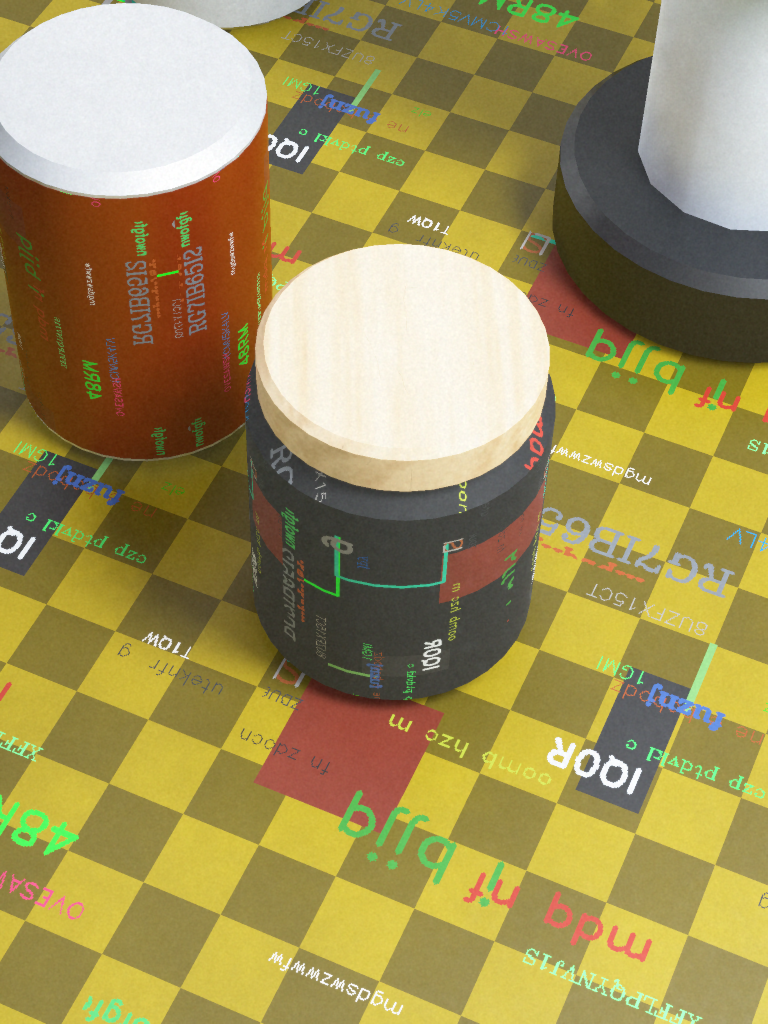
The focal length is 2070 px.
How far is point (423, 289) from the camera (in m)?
0.50
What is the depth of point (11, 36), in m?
0.71
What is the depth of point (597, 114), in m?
0.64
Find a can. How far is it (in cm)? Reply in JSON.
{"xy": [135, 226], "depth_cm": 51.7}
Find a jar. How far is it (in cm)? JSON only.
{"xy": [397, 468], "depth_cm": 46.8}
